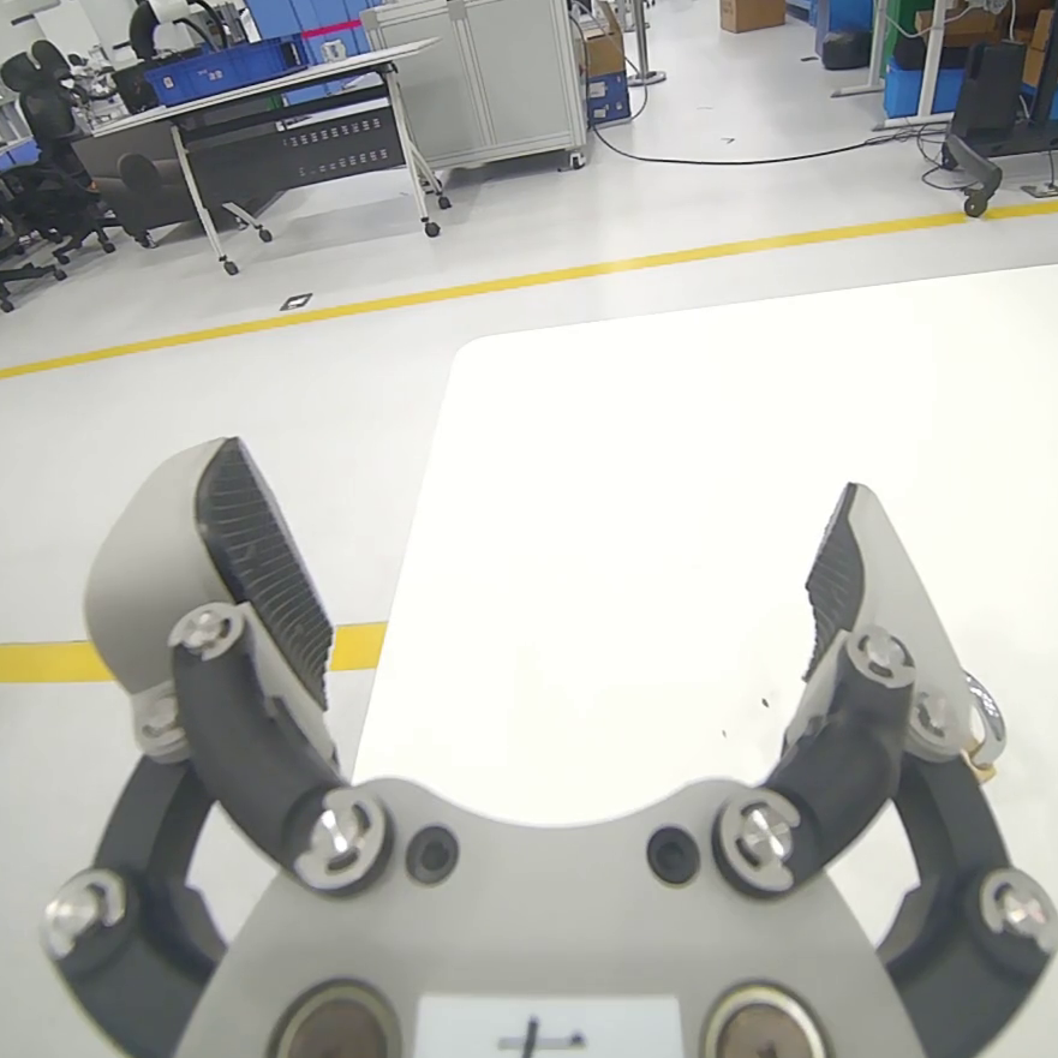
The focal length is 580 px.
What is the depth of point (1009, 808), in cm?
22.7
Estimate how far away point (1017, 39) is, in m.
2.197
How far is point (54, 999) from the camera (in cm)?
77.0
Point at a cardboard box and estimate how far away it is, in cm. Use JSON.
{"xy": [748, 3], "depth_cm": 459.5}
